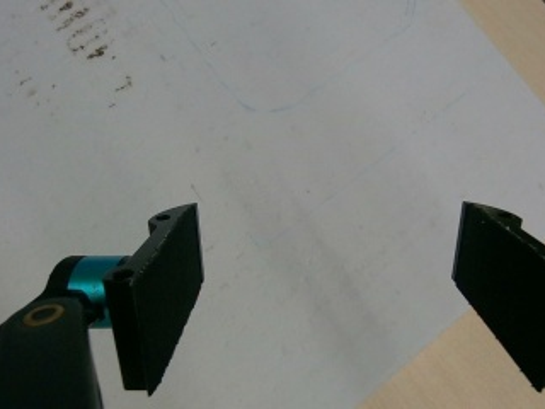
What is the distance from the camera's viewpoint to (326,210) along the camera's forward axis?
0.26 metres

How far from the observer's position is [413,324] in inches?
9.95

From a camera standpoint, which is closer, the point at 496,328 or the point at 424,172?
the point at 496,328

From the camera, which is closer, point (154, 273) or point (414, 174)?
point (154, 273)

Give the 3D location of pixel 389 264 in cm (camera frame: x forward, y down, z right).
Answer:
(25.9, 4.3, 8.3)

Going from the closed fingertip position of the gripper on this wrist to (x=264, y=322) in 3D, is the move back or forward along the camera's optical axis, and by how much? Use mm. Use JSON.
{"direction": "forward", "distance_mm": 137}

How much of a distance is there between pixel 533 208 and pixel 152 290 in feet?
0.98

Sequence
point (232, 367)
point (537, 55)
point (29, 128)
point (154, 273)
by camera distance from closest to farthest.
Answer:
point (154, 273) < point (232, 367) < point (29, 128) < point (537, 55)

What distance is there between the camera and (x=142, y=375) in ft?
0.23

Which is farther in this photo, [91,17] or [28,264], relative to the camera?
[91,17]

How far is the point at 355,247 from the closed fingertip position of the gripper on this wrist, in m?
0.16

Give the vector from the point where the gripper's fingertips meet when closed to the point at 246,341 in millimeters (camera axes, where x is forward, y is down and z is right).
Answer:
(134, 83, -31)

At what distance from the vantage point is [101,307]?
0.07 meters

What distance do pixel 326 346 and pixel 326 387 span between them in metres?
0.03

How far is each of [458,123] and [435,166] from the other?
0.04 meters

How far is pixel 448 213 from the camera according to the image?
10.55 inches

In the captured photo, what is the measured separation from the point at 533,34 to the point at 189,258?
1.247 ft

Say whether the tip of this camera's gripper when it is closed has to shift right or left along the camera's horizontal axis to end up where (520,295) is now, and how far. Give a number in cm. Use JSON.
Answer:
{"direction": "right", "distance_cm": 3.9}

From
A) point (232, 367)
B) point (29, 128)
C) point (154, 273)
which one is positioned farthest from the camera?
point (29, 128)

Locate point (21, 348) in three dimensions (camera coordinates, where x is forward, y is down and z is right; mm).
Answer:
(55, 21, -36)

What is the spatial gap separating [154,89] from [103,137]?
50 millimetres

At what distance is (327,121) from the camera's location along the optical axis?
0.28 m

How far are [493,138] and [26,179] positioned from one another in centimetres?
34.3

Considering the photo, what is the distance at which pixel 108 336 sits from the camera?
24.5cm

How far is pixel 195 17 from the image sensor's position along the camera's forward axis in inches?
11.28

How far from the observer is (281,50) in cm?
28.5

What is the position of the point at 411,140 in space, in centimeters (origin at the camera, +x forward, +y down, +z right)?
(27.6, -4.9, 10.6)
